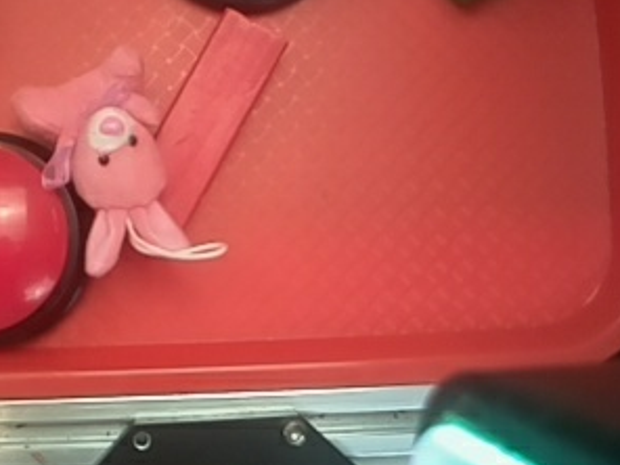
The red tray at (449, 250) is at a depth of 0.307 m.
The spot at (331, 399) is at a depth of 0.281 m.
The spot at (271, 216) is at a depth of 0.290 m.
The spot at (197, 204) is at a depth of 0.270 m.
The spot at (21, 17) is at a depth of 0.270 m.
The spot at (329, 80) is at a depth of 0.299 m.
